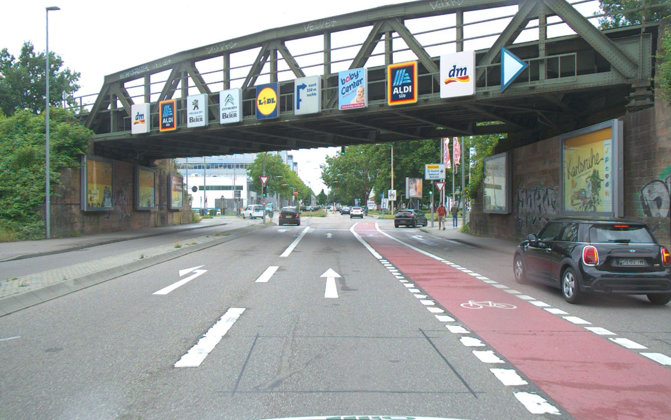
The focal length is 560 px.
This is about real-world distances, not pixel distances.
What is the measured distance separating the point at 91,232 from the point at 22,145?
5644mm

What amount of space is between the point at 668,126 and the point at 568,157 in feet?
17.6

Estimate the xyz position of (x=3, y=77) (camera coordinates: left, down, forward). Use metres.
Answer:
(44.72, -16.20, 74.71)

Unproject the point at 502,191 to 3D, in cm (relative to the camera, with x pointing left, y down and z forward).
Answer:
(-788, -70, 2756)

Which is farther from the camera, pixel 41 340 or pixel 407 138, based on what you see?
pixel 407 138

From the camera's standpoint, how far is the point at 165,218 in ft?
148

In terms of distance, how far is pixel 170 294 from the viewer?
990cm

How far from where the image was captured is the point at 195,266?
14.6 meters

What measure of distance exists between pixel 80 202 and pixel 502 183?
2153 centimetres

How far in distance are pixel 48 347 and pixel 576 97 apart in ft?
69.0

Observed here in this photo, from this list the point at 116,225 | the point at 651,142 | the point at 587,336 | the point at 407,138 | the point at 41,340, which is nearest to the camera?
the point at 41,340

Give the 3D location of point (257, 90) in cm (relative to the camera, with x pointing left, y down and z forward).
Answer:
(372, -489, 2503)

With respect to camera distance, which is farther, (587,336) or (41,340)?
(587,336)

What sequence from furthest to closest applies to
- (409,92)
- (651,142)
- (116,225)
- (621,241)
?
(116,225)
(409,92)
(651,142)
(621,241)

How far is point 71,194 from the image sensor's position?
28.5m

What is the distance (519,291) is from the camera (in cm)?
1090

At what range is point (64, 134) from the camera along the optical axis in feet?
96.0

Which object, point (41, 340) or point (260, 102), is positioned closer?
point (41, 340)

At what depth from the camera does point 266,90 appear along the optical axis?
24781 mm

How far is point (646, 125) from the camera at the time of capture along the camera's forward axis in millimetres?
15708

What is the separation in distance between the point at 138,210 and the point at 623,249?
3423 cm

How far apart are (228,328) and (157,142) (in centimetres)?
2895

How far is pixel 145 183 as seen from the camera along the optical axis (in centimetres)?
3950
